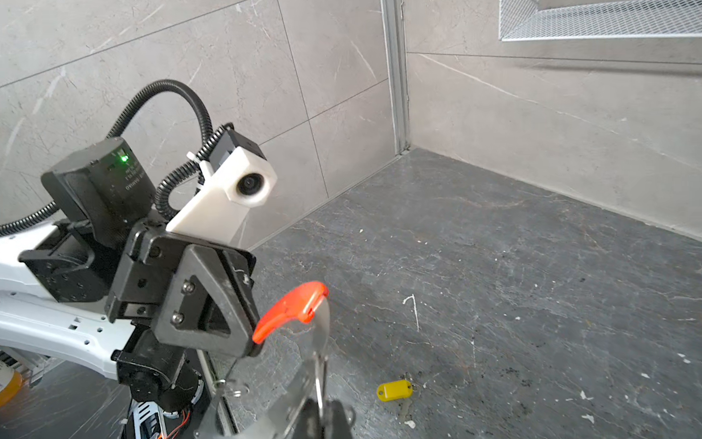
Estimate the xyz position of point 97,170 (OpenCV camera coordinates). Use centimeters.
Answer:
(-18.1, -3.2, 21.1)

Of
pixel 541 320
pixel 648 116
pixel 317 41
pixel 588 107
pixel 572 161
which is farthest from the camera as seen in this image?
pixel 317 41

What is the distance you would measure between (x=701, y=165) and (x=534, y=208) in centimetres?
21.5

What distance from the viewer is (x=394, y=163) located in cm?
91.1

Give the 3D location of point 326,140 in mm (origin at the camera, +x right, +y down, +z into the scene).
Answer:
(-72, -196, 852)

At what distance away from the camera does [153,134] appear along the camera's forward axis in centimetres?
60.4

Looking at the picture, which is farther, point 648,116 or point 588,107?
point 588,107

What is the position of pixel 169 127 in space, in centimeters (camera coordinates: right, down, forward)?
(-36.9, -17.4, 61.8)

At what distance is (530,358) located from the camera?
0.440m

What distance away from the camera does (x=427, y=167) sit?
0.856 metres

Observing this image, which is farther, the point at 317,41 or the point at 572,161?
the point at 317,41

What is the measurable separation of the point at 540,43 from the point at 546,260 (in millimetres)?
367

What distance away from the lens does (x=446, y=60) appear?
0.785m

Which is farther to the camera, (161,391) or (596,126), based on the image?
(596,126)

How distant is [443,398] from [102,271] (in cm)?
40.9

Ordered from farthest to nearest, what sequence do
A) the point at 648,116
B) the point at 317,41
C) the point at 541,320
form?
the point at 317,41 → the point at 648,116 → the point at 541,320

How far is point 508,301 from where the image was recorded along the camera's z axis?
0.511 metres

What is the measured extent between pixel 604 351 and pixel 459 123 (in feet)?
1.812

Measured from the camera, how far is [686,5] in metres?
0.439

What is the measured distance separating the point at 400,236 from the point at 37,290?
561mm

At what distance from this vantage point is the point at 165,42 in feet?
1.874

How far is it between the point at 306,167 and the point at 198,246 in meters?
0.659

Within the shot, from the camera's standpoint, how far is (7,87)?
0.462m
